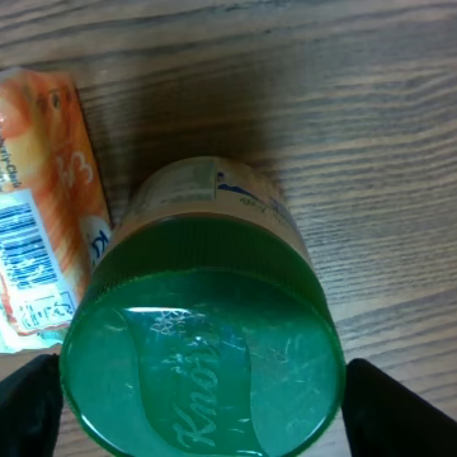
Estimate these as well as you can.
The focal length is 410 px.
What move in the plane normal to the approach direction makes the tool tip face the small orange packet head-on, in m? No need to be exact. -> left: 0.05, up: 0.03
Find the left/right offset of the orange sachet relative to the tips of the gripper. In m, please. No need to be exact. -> left: 0.05
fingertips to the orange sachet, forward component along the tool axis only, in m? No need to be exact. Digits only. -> 0.03
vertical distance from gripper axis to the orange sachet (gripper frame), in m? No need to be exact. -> up: 0.03
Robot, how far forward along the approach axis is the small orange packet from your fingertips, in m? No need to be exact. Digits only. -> 0.03
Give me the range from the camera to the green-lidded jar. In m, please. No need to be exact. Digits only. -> 0.09
